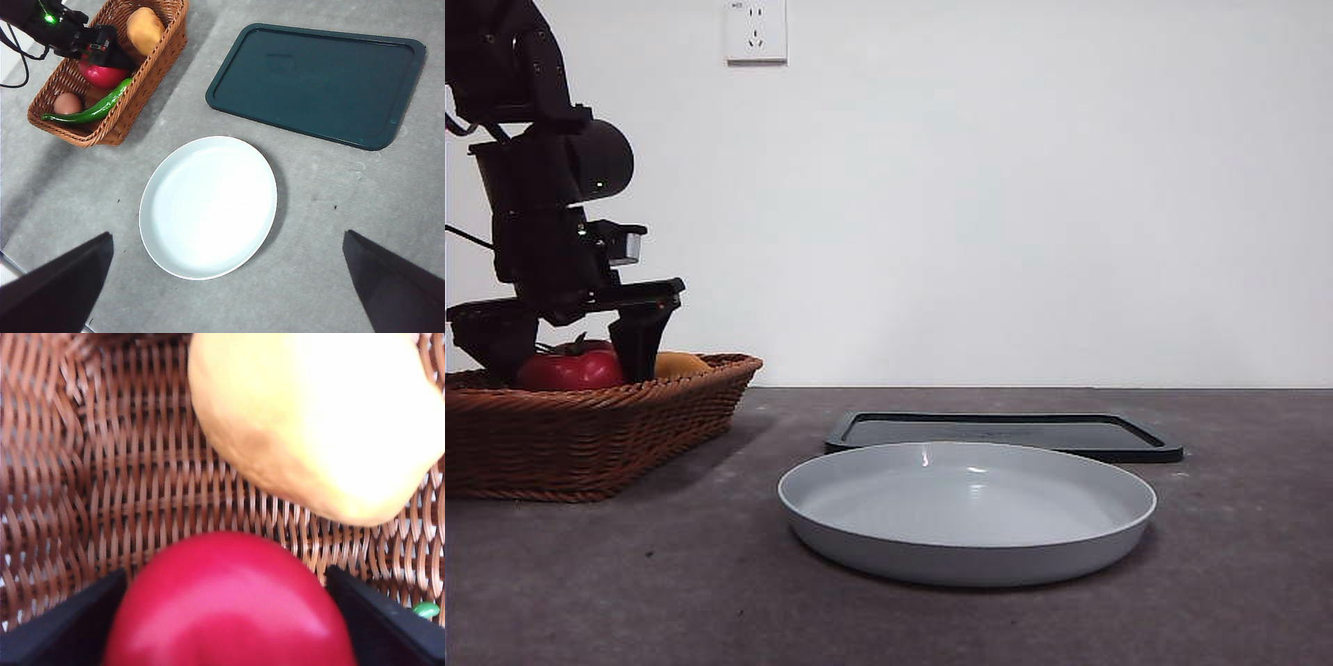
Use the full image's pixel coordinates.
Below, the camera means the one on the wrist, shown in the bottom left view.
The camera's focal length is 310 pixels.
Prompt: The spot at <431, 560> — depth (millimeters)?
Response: 128 mm.

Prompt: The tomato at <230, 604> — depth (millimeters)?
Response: 77 mm.

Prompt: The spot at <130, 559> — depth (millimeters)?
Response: 148 mm.

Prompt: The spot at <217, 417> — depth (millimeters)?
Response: 94 mm.

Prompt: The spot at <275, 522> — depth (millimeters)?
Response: 152 mm.

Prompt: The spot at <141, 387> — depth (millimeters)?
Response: 144 mm.

